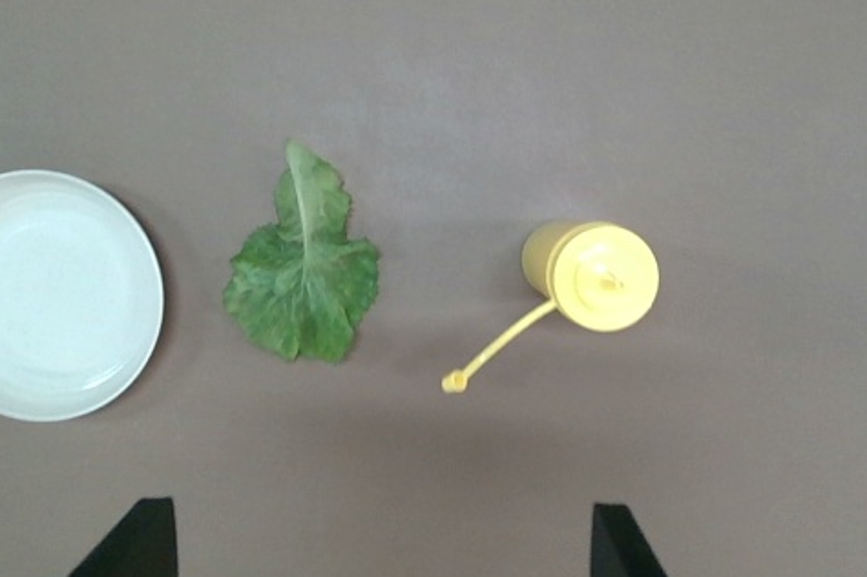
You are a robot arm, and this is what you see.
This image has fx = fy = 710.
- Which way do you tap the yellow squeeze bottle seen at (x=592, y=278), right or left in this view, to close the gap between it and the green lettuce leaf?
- Left
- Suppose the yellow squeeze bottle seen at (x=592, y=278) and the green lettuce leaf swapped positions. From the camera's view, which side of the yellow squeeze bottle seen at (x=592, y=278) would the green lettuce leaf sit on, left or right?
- Right
